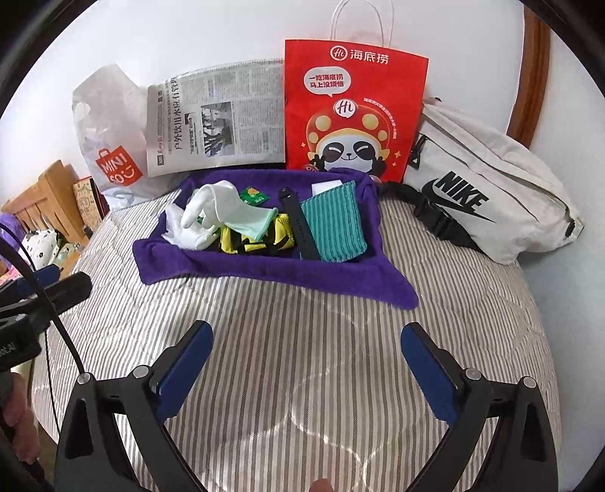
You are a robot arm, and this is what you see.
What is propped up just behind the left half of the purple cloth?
It is a newspaper.

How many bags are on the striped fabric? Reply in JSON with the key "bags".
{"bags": 3}

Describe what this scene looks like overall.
A surface covered in striped, quilted fabric stands against a pale wall, with two dark gripper jaws with blue pads reaching in from the bottom. Towards the back, a purple cloth holds a jumble of small items, including folded fabric and something yellow and black. Bags and other belongings are arranged behind and beside it.

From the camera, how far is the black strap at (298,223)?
Approximately 316 millimetres.

